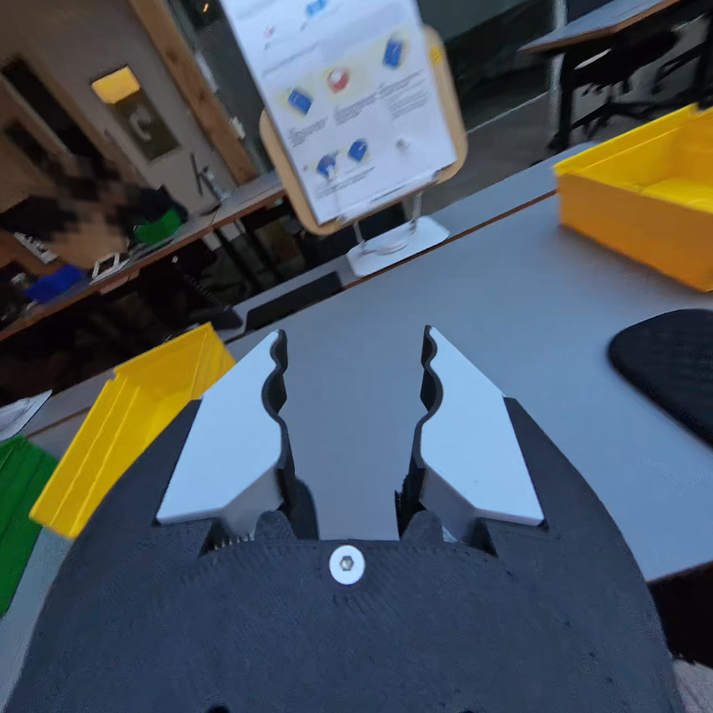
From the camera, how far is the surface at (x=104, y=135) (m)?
3.42 m
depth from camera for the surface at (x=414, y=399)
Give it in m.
0.40 m
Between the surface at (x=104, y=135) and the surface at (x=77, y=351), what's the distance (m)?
2.62 m
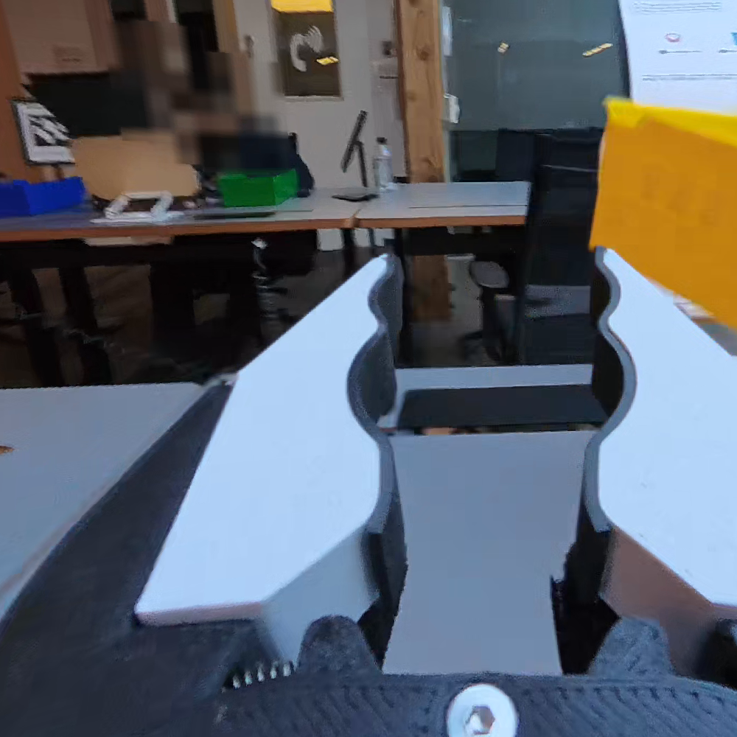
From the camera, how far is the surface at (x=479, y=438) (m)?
0.66 m
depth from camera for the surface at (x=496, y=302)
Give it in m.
1.62 m
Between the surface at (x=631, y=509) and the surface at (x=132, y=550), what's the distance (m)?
0.06 m
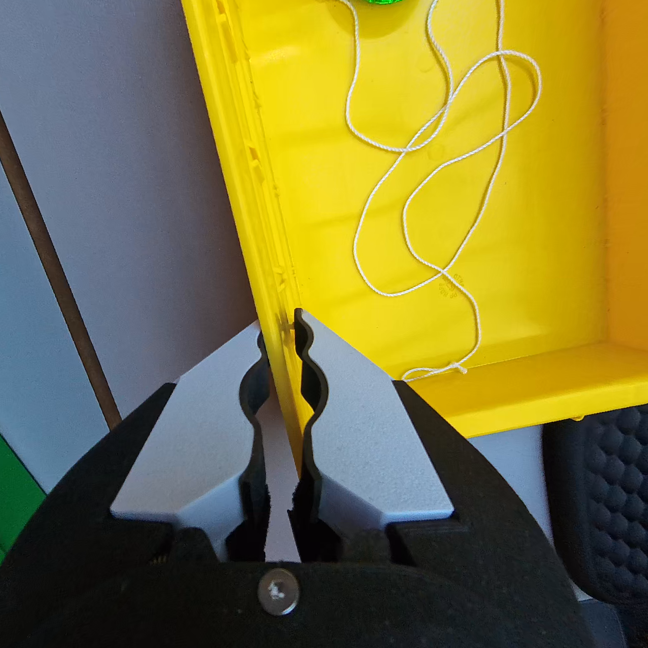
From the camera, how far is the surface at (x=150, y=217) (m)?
0.20 m
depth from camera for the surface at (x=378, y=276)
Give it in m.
0.22 m
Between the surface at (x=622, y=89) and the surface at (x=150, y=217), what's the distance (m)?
0.26 m
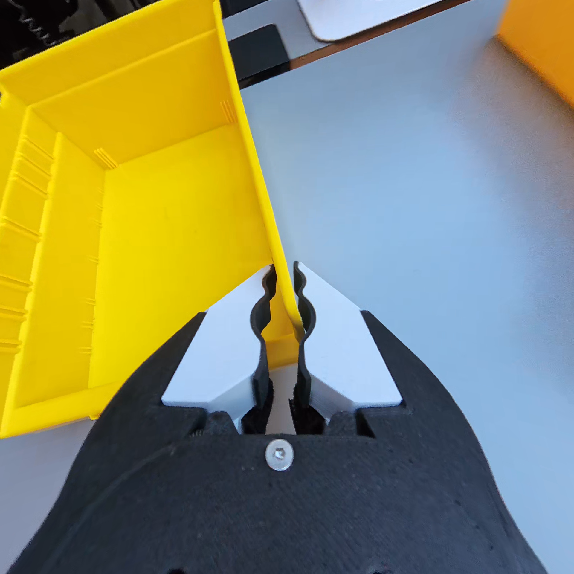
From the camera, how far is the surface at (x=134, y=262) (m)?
0.24 m
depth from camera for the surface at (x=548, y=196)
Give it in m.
0.19 m
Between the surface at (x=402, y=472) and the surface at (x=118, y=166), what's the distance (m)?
0.38 m
